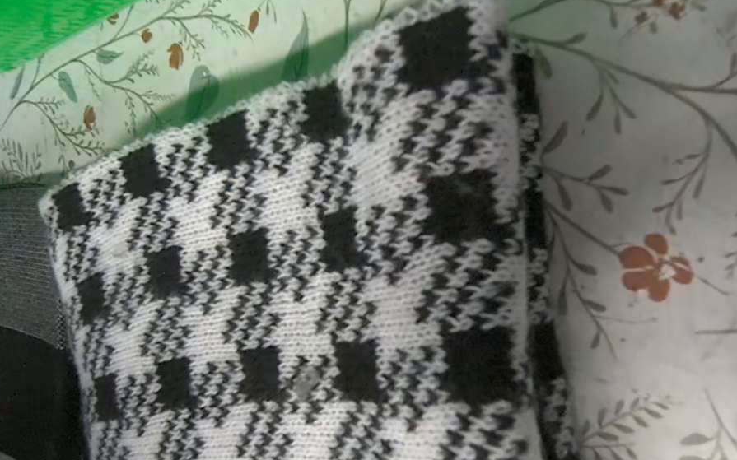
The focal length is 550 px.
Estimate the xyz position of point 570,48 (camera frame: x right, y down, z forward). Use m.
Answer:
(0.065, -0.053, 0.177)

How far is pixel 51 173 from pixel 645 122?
0.344 m

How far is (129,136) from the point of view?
31.8cm

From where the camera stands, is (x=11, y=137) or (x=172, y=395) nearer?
(x=172, y=395)

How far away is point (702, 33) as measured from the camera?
0.504 ft

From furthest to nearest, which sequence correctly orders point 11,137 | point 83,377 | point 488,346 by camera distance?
point 11,137 → point 83,377 → point 488,346

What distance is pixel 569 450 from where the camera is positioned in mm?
158

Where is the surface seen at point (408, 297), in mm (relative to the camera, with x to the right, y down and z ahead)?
(12, 18, 153)

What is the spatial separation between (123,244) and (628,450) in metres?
0.199

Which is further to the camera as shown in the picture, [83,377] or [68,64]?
[68,64]

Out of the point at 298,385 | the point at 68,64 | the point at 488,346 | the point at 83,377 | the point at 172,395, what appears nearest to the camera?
the point at 488,346

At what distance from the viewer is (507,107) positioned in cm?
14.1

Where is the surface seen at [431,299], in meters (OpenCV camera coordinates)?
(0.018, 0.018, 0.149)

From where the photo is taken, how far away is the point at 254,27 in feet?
0.853

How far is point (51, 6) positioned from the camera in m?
0.269

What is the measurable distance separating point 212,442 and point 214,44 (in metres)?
0.169

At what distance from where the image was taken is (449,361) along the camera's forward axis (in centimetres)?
14.5

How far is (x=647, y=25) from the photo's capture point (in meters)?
0.163

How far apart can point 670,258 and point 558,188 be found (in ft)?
0.133

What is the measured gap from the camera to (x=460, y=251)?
0.144 meters

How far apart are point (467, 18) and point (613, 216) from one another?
7.2 centimetres

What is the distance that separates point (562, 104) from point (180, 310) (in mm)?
152

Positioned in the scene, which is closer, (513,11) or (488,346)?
(488,346)
